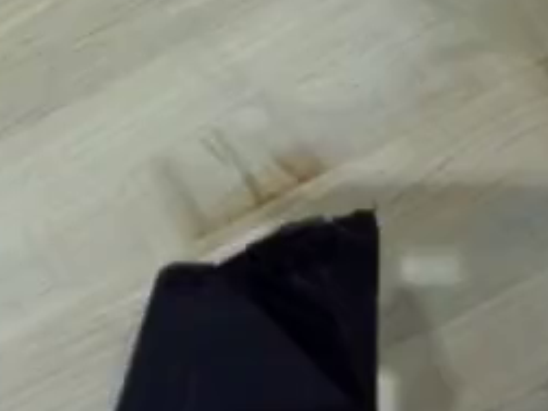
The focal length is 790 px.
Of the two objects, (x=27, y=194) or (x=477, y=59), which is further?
(x=27, y=194)

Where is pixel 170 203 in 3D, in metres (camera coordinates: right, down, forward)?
(-0.050, -0.001, 0.404)

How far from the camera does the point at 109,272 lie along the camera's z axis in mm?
406

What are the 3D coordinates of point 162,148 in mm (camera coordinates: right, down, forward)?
(-55, -29, 407)

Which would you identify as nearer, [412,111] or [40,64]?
[412,111]

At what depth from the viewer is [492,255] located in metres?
0.376

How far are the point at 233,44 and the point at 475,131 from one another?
0.130m

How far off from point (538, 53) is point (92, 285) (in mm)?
249

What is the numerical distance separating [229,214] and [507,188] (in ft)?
0.453

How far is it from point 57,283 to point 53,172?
0.181 feet

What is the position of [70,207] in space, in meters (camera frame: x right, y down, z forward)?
(-0.100, 0.001, 0.412)

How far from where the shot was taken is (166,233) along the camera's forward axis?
40.3cm

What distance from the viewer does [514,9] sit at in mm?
383

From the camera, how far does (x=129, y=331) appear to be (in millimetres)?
402

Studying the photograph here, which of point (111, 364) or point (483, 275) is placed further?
point (111, 364)

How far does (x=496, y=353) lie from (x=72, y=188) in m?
0.224

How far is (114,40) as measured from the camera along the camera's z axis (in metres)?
0.415

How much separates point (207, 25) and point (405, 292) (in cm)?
16.8

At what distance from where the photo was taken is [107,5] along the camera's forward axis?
41.7 centimetres

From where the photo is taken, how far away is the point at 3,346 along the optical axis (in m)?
0.411

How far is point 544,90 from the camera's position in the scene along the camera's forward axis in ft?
1.240
